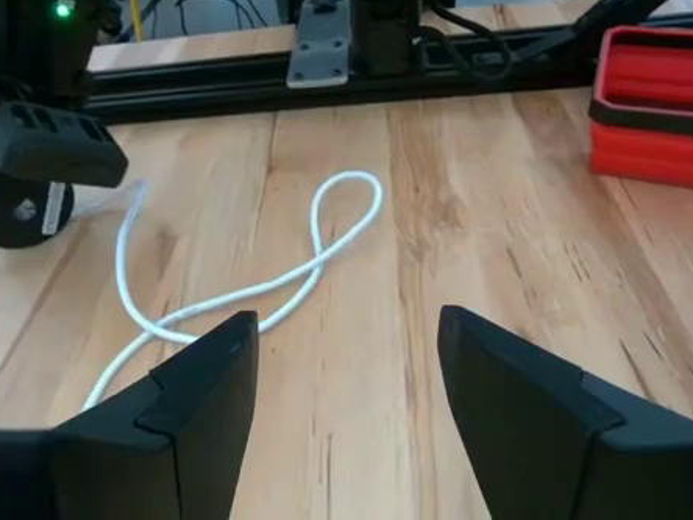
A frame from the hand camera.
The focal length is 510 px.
Left or right of the gripper: the small black labelled disc at <28, 206>?
left
